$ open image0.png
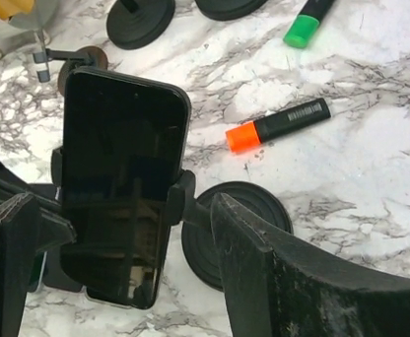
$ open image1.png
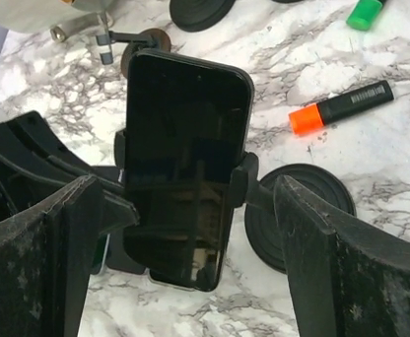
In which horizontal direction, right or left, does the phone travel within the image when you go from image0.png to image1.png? Right.
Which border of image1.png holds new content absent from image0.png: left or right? Left.
